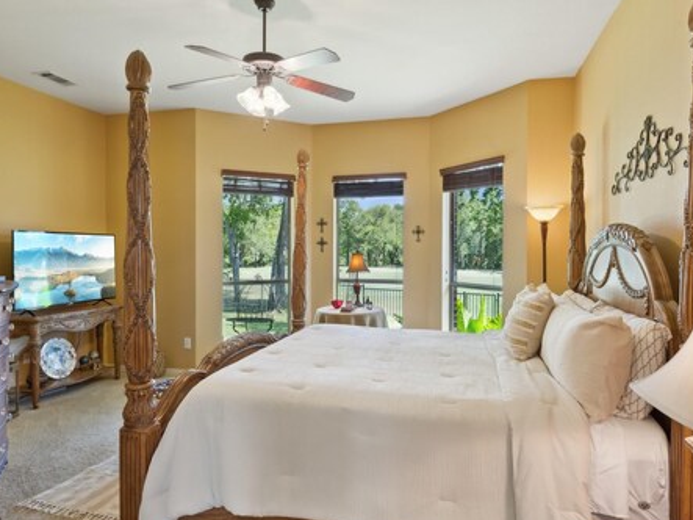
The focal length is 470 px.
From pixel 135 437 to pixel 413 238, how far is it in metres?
3.66

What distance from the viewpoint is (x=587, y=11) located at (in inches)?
111

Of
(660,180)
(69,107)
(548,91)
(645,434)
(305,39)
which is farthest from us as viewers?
(69,107)

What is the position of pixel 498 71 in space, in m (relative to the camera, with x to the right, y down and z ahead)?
(1.24, -1.54, 3.77)

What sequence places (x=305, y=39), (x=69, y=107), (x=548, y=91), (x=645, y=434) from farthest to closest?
(x=69, y=107) > (x=548, y=91) > (x=305, y=39) > (x=645, y=434)

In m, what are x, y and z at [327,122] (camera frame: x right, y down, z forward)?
(-0.21, -1.57, 5.39)

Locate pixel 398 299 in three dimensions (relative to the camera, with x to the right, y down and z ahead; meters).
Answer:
(0.60, 0.45, 5.41)

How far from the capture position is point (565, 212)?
3875mm

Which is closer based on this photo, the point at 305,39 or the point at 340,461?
the point at 340,461

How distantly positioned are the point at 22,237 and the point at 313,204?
2.82m

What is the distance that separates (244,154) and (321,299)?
187cm

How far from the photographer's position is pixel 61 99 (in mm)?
4736

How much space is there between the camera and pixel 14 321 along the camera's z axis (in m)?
3.98

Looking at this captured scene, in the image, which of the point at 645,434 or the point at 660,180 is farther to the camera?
the point at 660,180

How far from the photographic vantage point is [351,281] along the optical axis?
562 centimetres

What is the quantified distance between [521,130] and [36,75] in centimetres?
419

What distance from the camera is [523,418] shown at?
171 cm

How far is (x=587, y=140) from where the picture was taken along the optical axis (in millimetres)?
3478

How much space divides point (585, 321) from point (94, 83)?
4366 millimetres

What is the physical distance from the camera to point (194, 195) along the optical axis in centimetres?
496

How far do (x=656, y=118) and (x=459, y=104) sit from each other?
2.60m

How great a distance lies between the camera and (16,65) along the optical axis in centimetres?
386

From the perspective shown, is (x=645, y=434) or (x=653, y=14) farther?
(x=653, y=14)
